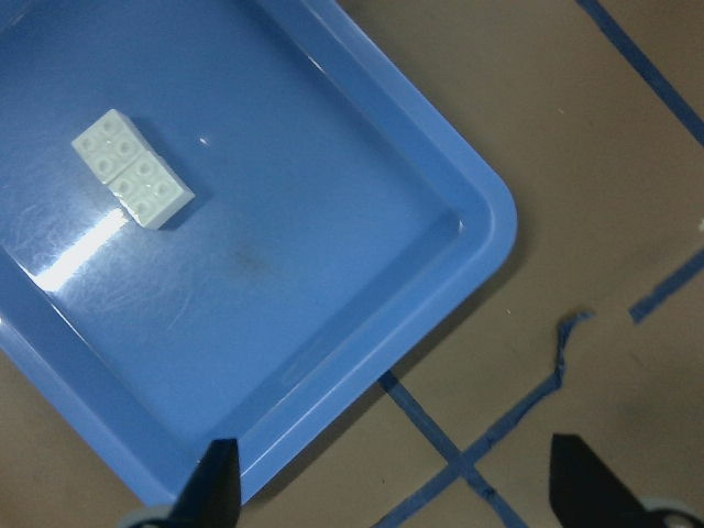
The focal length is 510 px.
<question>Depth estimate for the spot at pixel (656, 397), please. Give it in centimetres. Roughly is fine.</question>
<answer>32 centimeters</answer>
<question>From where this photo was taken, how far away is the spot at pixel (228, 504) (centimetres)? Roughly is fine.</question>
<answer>13 centimeters</answer>
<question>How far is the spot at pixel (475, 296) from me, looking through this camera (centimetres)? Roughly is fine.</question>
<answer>32 centimeters</answer>
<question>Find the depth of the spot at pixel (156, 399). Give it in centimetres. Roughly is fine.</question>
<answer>33 centimeters</answer>
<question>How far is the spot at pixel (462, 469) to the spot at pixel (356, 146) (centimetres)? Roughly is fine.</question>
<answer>21 centimeters</answer>
